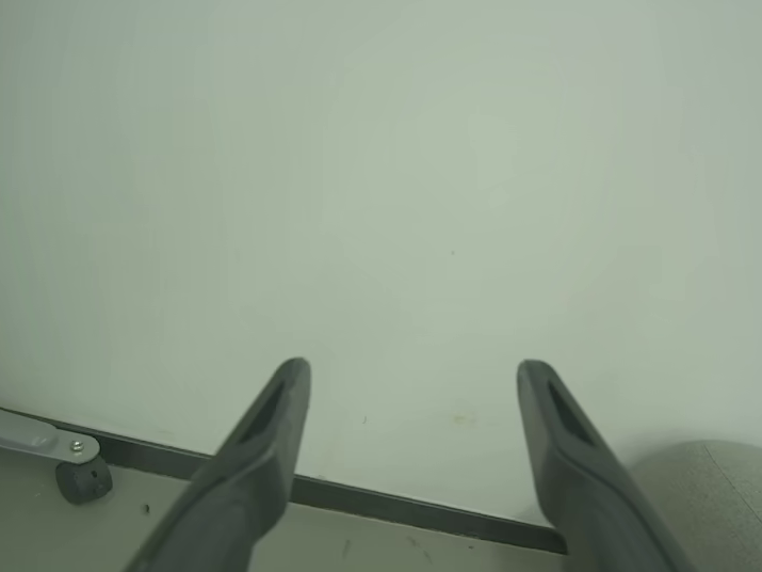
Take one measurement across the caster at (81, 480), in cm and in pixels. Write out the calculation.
Real span ~ 6.0 cm
Endpoints: (58, 486), (110, 473)
Apparent span = sqrt((110 - 58)**2 + (486 - 473)**2) = 54 px
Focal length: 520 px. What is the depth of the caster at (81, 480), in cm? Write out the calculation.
Depth = focal length * real span / apparent span = 520 * 6.0 / 54 = 57.8 cm
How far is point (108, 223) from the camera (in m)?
0.527
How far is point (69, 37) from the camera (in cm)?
43.7
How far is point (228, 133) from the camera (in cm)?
49.3
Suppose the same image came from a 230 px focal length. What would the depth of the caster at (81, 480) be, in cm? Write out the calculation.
Depth = focal length * real span / apparent span = 230 * 6.0 / 54 = 25.6 cm
